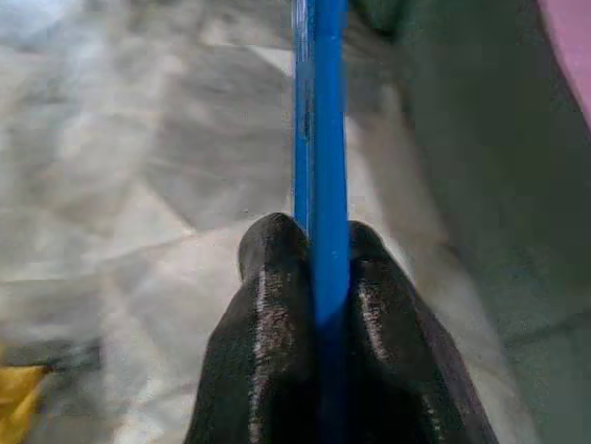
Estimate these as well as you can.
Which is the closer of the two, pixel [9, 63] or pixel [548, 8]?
Going with pixel [548, 8].

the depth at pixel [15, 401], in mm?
About 617 millimetres.

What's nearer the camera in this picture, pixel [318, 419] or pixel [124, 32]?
Looks like pixel [318, 419].

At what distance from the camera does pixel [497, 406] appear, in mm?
Its depth is about 759 millimetres.

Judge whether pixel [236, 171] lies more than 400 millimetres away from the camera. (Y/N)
Y

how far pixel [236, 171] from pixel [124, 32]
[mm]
Around 473 millimetres, point to point.

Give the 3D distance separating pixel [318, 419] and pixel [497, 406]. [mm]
About 838 millimetres apart.

